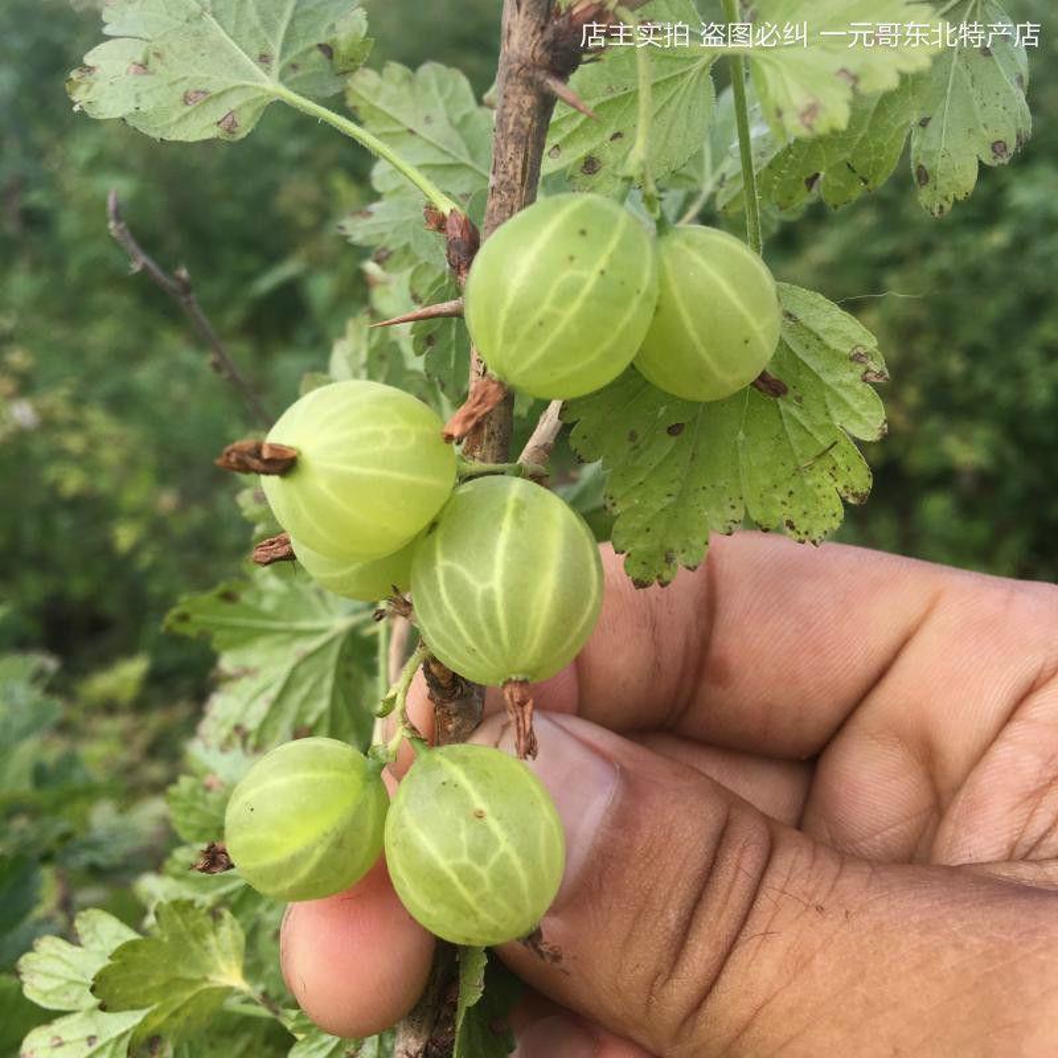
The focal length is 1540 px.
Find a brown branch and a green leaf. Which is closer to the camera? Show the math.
Brown branch: pixel (187, 304), depth ~ 21.5 cm
Green leaf: pixel (739, 446), depth ~ 16.4 cm
Depths: 16.4 < 21.5
Closer: green leaf
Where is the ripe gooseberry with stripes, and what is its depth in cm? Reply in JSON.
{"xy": [507, 583], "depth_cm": 13.4}
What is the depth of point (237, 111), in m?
0.165
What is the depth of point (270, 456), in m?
0.132
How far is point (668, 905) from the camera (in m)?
0.168
